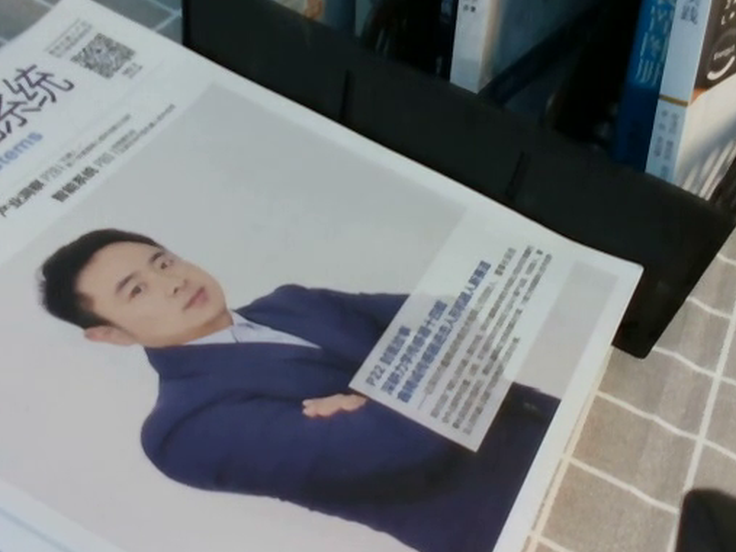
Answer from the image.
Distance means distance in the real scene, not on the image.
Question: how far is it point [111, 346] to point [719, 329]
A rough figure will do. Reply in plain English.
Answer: The Euclidean distance from point [111, 346] to point [719, 329] measures 28 cm.

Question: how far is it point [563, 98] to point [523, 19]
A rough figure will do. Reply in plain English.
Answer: The Euclidean distance from point [563, 98] to point [523, 19] measures 7 cm.

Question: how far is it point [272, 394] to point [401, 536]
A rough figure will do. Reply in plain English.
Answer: The Euclidean distance from point [272, 394] to point [401, 536] measures 7 cm.

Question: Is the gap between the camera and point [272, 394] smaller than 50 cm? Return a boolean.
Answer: True

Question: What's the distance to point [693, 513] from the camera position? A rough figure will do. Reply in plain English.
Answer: Seen from the camera, point [693, 513] lies at a depth of 11 cm.

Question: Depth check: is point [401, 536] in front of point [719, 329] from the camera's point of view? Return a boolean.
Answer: True

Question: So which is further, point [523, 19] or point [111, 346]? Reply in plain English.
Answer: When point [523, 19] and point [111, 346] are compared by camera distance, the farther is point [523, 19].

